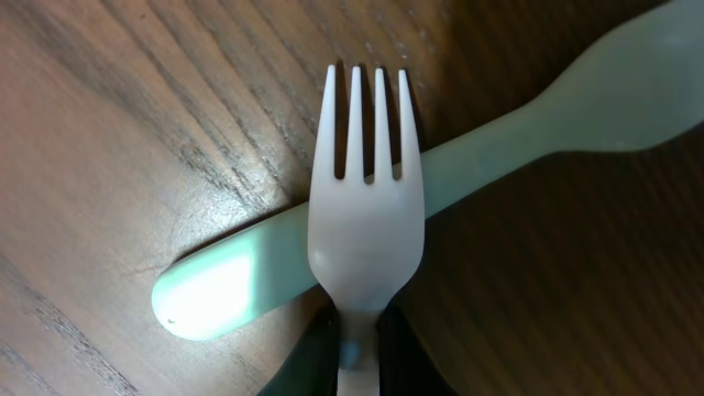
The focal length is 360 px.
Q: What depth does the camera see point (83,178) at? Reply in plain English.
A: It's roughly 8.8cm from the lens.
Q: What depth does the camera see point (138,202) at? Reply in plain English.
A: It's roughly 8.9cm from the lens.
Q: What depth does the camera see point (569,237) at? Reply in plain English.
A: It's roughly 9.1cm from the lens.
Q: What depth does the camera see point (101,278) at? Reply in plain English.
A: It's roughly 9.5cm from the lens.
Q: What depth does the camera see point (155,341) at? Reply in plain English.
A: It's roughly 10.0cm from the lens.
